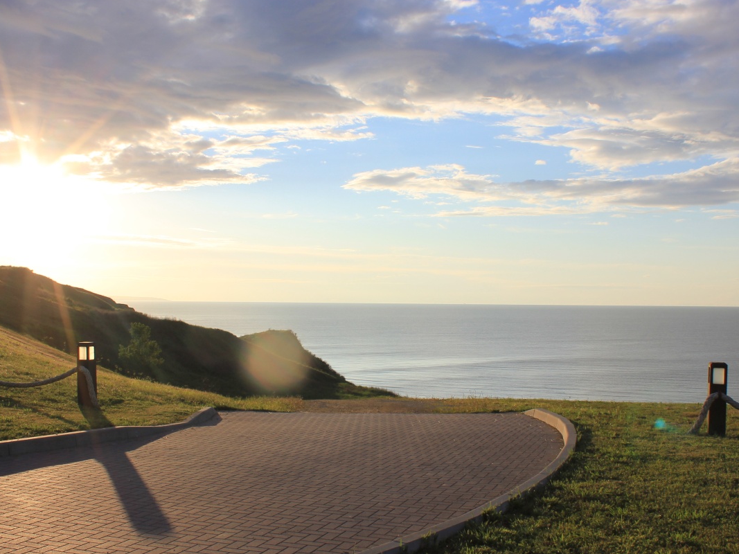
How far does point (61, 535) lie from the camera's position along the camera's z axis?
5.87 m

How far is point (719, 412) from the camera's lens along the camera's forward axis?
10.9 meters

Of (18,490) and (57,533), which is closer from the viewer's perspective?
(57,533)

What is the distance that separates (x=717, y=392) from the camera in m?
10.9

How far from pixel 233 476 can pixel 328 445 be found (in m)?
2.28

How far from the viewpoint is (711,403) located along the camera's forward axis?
10.9 metres

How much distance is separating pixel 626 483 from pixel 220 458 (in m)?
4.95

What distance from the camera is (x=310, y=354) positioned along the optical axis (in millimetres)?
62429

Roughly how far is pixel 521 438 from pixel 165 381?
102 ft

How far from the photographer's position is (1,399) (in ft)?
39.4

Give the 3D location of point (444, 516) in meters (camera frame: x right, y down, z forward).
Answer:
(0.69, 2.21, 6.45)

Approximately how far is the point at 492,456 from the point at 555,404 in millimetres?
6501

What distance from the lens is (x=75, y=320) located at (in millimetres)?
43475

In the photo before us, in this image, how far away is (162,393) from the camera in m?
15.3

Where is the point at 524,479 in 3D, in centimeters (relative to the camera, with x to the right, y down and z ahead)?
(175, 229, 793)

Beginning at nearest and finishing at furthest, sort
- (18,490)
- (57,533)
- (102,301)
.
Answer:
1. (57,533)
2. (18,490)
3. (102,301)

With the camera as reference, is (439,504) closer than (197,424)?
Yes

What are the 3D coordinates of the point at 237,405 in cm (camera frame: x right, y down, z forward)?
(-274, 268, 1473)

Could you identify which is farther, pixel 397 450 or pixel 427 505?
pixel 397 450

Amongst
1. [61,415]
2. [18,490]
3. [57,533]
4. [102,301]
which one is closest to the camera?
[57,533]

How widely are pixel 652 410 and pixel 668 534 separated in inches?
336

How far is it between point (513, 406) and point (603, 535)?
32.3ft

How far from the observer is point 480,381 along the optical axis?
7191cm
